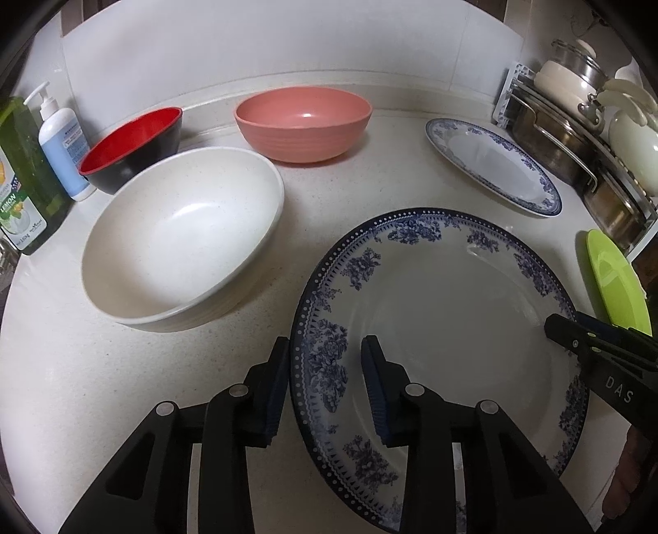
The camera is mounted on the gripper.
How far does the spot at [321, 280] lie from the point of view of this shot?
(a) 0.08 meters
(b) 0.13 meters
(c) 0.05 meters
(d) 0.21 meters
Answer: (b)
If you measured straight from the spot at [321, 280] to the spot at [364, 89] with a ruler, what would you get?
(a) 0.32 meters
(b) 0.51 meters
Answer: (a)
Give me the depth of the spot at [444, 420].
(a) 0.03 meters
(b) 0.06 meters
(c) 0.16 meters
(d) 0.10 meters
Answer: (b)
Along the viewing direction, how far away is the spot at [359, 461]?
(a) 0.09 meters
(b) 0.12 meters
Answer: (a)
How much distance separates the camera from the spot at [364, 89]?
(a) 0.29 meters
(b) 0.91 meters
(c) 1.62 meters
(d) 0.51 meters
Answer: (a)
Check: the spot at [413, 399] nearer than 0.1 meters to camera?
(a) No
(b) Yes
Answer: (b)
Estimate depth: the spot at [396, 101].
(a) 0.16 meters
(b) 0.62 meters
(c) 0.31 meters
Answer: (c)
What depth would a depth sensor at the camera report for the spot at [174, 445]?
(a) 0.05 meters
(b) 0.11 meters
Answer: (a)
